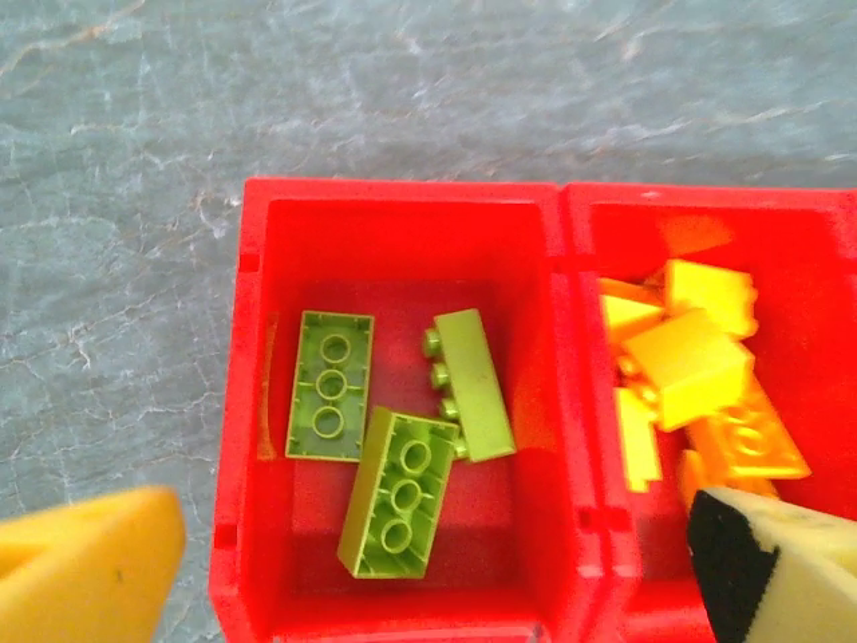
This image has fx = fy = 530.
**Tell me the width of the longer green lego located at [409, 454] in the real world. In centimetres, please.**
3.8 cm

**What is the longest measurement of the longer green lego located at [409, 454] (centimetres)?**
6.4 cm

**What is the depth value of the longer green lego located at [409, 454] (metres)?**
0.219 m

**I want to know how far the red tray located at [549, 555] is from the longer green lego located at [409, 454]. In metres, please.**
0.066 m

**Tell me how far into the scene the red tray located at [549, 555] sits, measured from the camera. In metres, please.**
0.191 m

